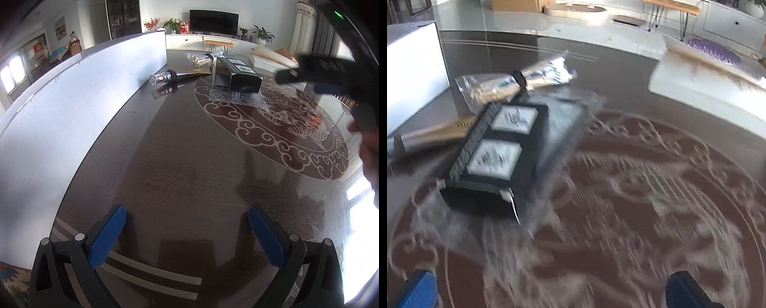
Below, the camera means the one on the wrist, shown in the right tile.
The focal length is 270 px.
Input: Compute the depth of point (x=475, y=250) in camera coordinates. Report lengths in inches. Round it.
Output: Approximately 7 inches
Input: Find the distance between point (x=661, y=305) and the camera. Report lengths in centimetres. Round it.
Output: Approximately 16 centimetres
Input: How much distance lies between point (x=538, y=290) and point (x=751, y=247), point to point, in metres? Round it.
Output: Approximately 0.18 metres
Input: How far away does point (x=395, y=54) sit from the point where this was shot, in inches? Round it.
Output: Approximately 10 inches
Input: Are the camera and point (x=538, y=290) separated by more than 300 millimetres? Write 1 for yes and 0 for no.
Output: 0
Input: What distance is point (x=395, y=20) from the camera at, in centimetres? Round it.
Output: Approximately 322 centimetres
